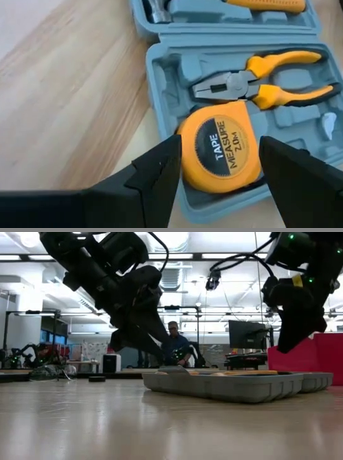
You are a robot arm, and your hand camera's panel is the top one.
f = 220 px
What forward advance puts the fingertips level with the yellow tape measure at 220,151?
3.4 cm
